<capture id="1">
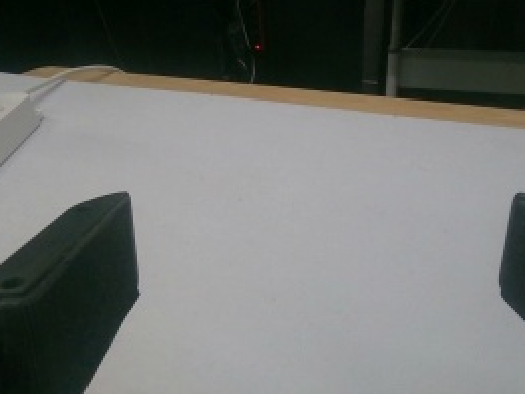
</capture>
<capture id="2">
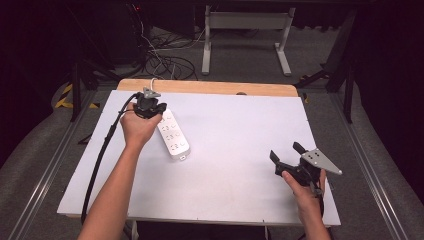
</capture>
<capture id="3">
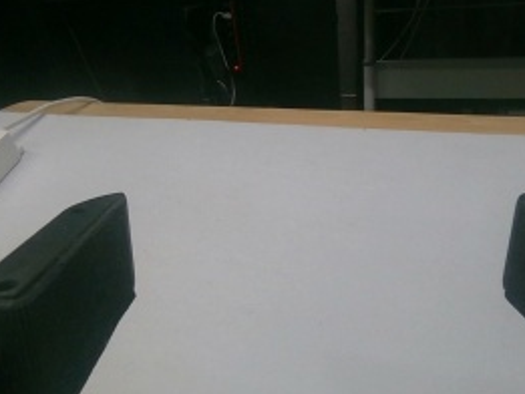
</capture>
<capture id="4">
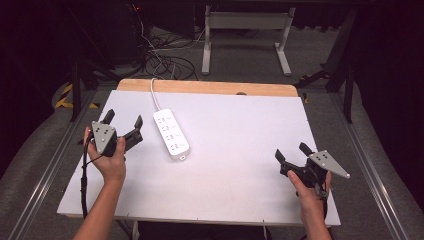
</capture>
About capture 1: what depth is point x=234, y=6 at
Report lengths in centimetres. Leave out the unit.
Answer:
193.8
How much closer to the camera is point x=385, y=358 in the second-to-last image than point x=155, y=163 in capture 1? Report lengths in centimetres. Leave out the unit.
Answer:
15.7
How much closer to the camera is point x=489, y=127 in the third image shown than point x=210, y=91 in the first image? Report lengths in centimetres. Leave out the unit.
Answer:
11.5
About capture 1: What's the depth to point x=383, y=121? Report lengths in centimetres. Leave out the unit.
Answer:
39.3
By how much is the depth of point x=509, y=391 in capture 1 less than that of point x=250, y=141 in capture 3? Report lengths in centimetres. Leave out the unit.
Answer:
25.7
